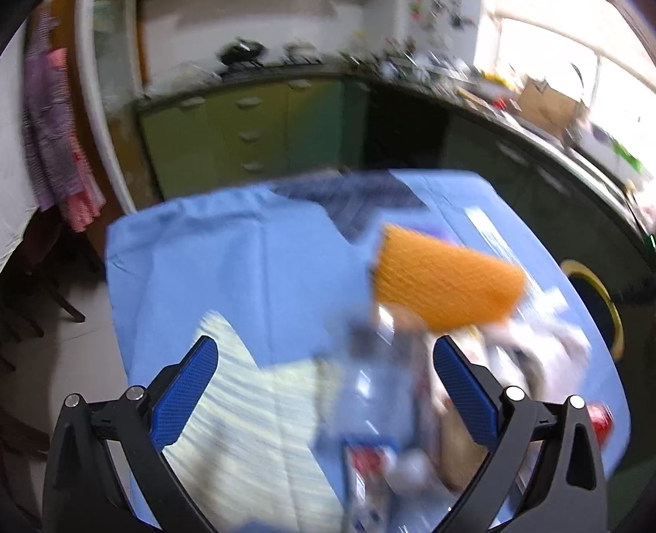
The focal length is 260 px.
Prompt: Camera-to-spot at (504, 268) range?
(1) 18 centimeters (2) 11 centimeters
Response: 1

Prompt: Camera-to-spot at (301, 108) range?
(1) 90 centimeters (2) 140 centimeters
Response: 2

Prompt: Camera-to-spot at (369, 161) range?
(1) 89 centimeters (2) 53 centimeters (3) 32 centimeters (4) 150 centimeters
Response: 4

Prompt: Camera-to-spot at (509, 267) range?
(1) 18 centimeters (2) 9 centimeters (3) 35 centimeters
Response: 1

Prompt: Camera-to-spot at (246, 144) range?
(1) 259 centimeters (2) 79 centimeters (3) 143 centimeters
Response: 3

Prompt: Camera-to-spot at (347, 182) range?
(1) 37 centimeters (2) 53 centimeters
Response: 1

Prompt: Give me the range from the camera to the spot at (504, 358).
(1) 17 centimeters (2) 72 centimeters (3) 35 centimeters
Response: 1

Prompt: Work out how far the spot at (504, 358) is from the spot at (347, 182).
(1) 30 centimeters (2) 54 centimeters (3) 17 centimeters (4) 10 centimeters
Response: 1

